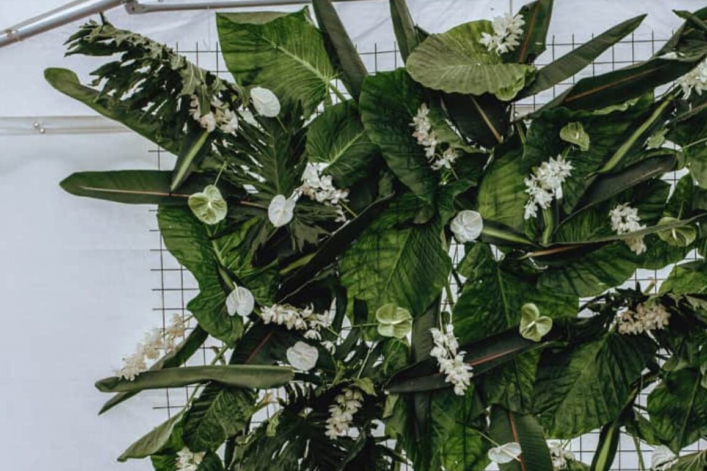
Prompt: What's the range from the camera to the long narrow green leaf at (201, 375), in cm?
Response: 283.2 cm

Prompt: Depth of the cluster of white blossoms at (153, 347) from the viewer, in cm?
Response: 303.8 cm

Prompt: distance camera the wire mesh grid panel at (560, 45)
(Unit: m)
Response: 3.750 m

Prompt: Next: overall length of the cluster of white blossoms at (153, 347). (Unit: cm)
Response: 23.1 cm

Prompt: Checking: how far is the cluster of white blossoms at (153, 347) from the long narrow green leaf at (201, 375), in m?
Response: 0.277 m

